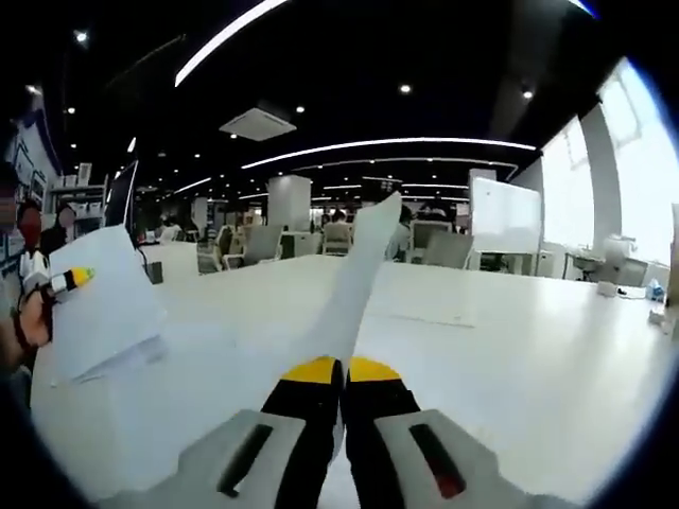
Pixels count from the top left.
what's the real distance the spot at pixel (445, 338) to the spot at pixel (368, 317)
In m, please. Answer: 0.143
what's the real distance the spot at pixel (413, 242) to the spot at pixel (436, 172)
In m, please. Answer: 3.835
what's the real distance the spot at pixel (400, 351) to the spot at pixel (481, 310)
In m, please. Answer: 0.259
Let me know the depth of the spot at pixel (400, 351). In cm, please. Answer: 27.3
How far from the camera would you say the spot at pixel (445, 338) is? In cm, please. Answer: 29.9
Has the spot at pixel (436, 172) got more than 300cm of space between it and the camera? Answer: Yes
